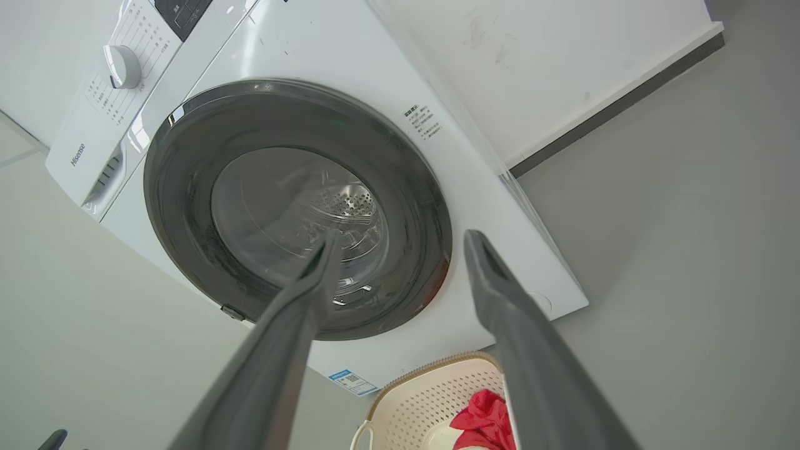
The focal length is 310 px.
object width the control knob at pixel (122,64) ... 4 cm
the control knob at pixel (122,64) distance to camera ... 38 cm
